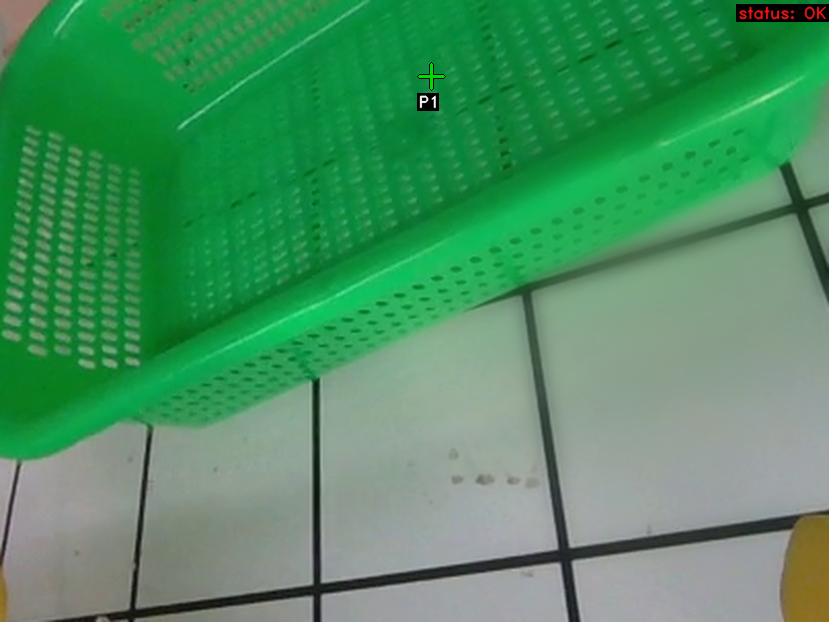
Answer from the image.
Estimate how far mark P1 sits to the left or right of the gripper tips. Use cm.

Approximately 2.7 cm to the right.

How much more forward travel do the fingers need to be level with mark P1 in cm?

Still 31.8 cm.

